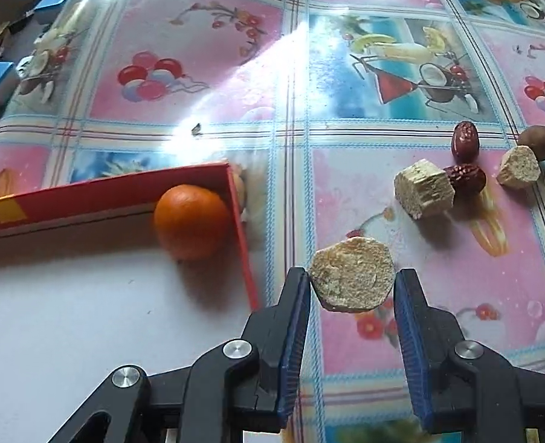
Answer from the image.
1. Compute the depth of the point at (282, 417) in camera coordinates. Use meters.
Approx. 0.07 meters
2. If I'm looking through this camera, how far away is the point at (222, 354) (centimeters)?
Approx. 8 centimeters
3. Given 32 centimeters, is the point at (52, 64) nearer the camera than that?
Yes
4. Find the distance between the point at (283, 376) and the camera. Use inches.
Approx. 3 inches
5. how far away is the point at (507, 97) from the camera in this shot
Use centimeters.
Approx. 22 centimeters
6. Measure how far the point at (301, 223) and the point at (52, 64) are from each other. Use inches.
Approx. 9 inches
